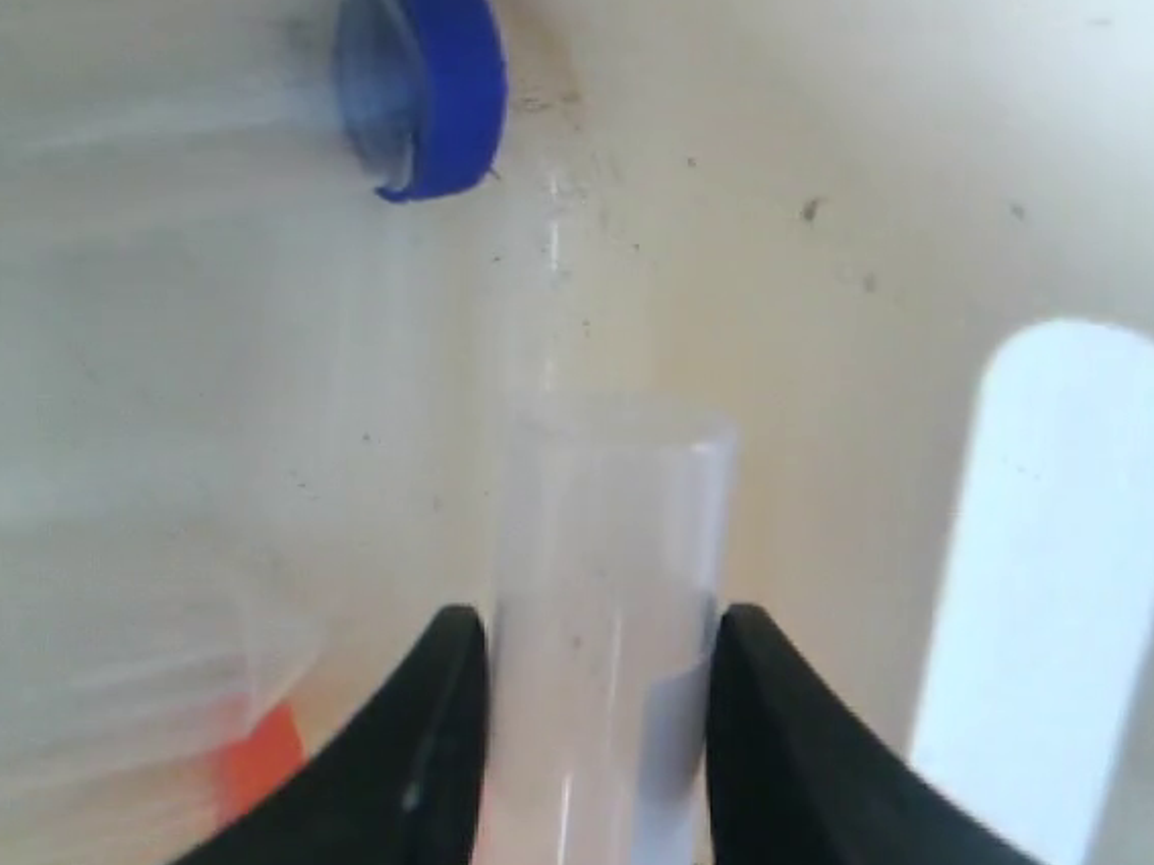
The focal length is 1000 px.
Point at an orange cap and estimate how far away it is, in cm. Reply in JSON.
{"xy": [265, 762], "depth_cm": 18.0}
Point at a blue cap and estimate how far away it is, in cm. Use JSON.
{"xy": [434, 80], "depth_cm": 14.8}
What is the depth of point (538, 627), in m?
0.13
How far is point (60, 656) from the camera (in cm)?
16.2
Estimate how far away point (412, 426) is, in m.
0.18
